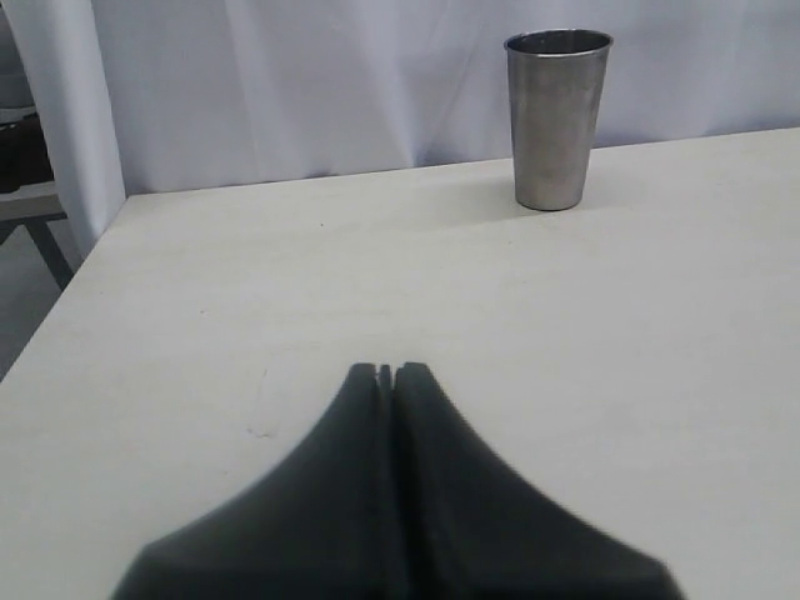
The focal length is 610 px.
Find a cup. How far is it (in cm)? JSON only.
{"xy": [556, 68], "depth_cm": 48.0}
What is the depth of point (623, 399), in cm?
35.6
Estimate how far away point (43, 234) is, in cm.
81.0
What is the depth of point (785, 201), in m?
0.536
